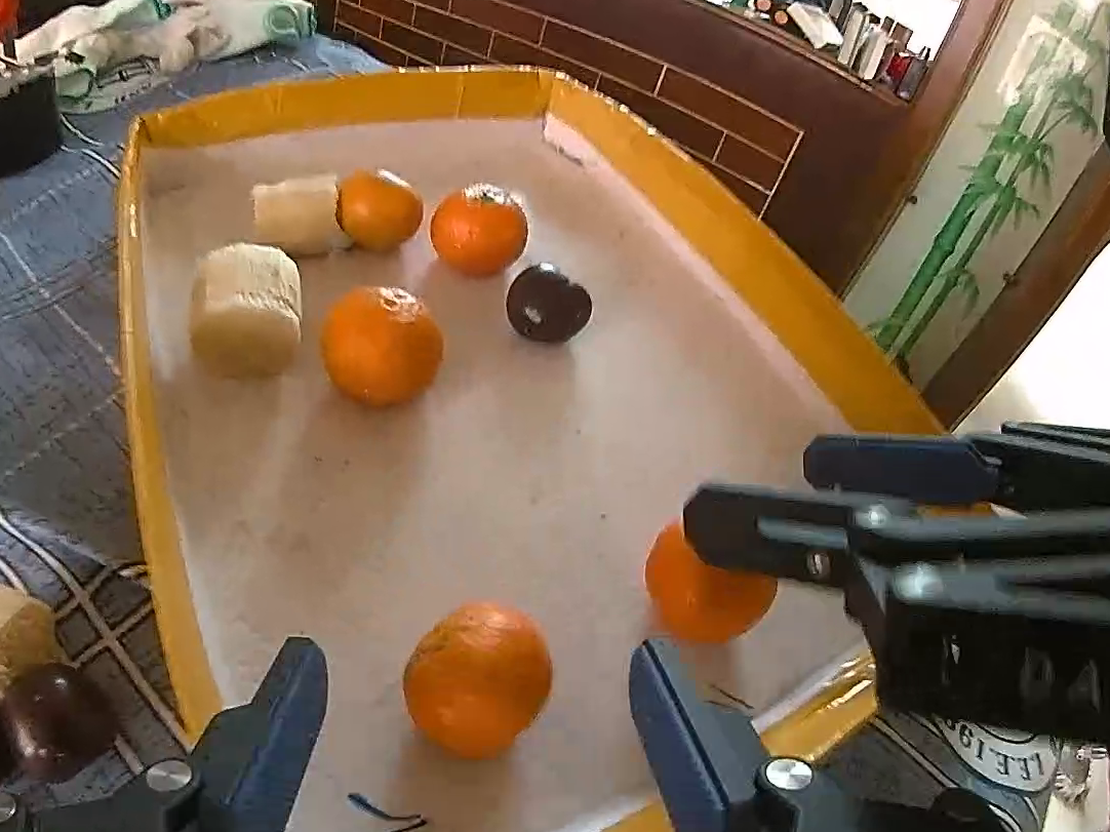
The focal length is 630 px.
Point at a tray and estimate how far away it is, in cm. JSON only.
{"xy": [530, 481], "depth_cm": 18.9}
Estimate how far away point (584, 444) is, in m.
0.200
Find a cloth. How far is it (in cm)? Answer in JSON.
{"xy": [114, 50], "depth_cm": 33.7}
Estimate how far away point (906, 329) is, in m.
0.808
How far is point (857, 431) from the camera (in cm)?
21.0
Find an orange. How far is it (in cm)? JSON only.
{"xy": [479, 675], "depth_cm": 12.2}
